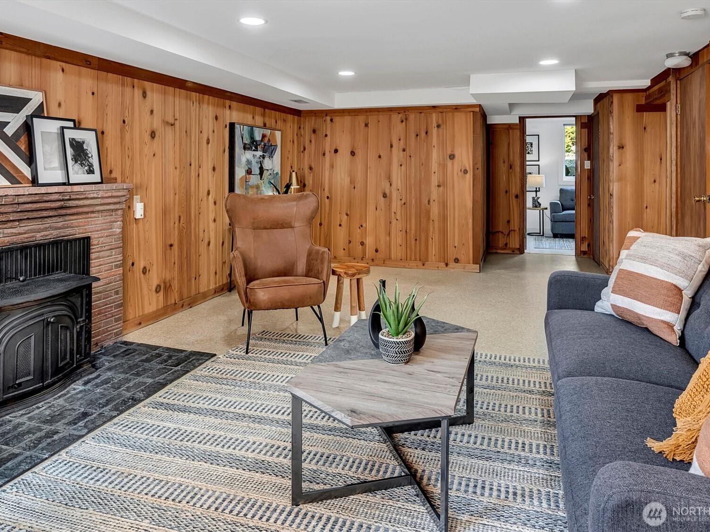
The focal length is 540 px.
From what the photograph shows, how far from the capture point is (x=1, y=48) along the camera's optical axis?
3.06 m

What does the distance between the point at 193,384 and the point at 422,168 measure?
4.74 metres

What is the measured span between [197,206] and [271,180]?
1.54 meters

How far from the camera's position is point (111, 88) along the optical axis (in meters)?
3.86

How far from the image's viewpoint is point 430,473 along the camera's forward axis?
2.04 metres

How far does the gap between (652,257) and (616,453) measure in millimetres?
1337

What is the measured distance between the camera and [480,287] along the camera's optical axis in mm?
5792

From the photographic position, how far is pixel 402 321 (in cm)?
204

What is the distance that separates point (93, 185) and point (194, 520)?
247 cm

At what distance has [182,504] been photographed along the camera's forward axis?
185cm

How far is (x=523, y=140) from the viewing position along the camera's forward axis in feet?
26.7

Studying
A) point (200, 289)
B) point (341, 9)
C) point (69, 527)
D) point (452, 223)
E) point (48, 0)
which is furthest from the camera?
point (452, 223)

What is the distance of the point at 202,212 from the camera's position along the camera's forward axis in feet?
16.7

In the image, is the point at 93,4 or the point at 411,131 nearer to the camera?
the point at 93,4

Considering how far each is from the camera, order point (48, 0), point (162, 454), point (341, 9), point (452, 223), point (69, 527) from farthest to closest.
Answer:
point (452, 223), point (341, 9), point (48, 0), point (162, 454), point (69, 527)

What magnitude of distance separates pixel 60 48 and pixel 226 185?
2234mm

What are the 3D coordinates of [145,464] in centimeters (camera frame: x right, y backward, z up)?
(-83, -212, -78)

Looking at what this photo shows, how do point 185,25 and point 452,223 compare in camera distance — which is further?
point 452,223

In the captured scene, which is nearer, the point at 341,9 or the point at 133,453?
the point at 133,453

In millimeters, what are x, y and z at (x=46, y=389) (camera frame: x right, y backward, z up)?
(-1624, -2830, -652)

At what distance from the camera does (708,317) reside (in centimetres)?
202

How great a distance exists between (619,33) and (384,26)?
173cm

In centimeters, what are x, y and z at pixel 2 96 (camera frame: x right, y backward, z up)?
(-199, -304, 96)
